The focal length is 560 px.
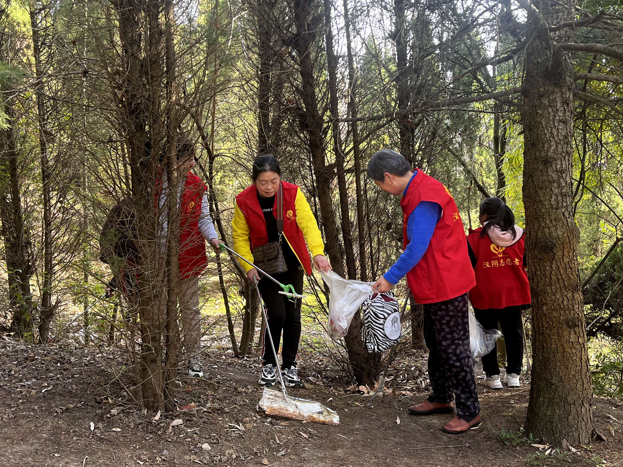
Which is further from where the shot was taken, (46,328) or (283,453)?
(46,328)

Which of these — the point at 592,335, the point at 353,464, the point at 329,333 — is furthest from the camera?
the point at 592,335

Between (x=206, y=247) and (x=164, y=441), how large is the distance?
1348 millimetres

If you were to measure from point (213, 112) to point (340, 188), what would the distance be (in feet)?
5.28

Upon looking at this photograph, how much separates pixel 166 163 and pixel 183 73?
548 mm

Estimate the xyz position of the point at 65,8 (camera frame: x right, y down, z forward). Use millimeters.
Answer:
(-1568, -1440, 3596)

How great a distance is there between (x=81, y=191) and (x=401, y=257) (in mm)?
2054

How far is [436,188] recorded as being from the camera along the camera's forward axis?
3.67 metres

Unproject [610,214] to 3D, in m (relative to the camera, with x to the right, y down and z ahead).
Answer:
(4.78, -0.31, 9.05)

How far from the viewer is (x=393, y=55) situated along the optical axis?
568 cm

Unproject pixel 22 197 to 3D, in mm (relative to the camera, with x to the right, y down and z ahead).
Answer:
(-3915, -486, 7615)

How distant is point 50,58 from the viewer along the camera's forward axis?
12.7ft

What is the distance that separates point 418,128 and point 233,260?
2.32 meters

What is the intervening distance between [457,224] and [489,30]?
138 cm

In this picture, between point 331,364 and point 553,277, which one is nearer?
point 553,277

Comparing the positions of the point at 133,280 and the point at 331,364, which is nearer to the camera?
the point at 133,280

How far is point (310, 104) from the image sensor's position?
15.7 ft

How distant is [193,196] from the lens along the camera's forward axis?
3.58 meters

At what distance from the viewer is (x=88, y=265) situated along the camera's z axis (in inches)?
184

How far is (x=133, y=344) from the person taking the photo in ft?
11.5

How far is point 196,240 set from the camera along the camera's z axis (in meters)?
3.72

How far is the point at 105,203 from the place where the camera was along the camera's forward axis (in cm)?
345

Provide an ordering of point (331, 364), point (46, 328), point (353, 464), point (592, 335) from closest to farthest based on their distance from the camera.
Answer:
point (353, 464), point (331, 364), point (46, 328), point (592, 335)
